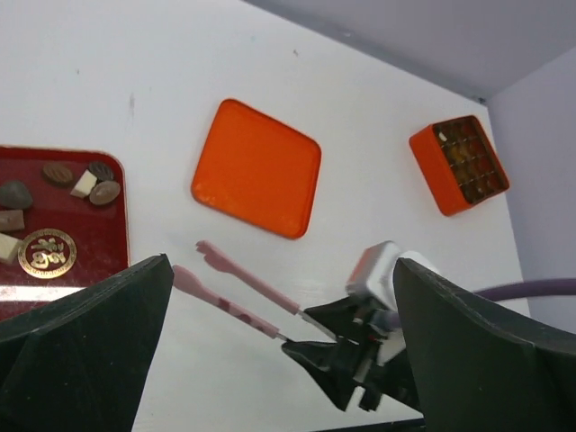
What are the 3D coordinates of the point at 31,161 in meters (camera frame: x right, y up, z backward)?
(-0.298, 0.063, -0.458)

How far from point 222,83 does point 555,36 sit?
0.729m

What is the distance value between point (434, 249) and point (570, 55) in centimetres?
57.1

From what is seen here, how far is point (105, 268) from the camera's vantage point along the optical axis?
46.0cm

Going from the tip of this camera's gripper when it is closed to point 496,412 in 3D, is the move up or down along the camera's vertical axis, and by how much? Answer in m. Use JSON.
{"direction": "down", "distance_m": 0.019}

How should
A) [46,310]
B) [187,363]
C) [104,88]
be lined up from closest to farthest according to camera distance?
[46,310], [187,363], [104,88]

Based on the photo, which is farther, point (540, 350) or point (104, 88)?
point (104, 88)

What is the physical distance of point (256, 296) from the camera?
1.776 ft

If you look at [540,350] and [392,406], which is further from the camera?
[392,406]

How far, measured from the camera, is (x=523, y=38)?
825mm

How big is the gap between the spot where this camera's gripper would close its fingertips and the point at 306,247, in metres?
0.458

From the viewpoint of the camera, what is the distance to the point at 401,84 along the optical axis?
859 mm

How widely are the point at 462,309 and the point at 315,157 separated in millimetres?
587

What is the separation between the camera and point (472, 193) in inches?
30.78

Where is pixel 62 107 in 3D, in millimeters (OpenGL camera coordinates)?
(-284, 137, -495)

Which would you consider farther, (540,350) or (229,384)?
(229,384)

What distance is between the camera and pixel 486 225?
33.46 inches

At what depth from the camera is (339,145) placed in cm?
70.8

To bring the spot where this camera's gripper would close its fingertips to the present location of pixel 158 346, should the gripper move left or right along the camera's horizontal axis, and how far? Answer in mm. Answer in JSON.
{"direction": "left", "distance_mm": 152}

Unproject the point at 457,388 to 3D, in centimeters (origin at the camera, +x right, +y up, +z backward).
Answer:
(4.0, -4.1, -9.0)

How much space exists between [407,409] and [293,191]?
38.8cm

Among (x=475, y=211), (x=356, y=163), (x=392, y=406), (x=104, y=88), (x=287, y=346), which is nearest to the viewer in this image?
(x=287, y=346)

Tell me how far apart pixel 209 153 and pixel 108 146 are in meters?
0.134

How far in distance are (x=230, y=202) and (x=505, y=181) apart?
0.620m

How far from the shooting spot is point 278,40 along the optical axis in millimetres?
716

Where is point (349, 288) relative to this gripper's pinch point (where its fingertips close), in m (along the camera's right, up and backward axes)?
(0.042, -0.029, -0.105)

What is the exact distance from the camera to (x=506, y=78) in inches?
37.63
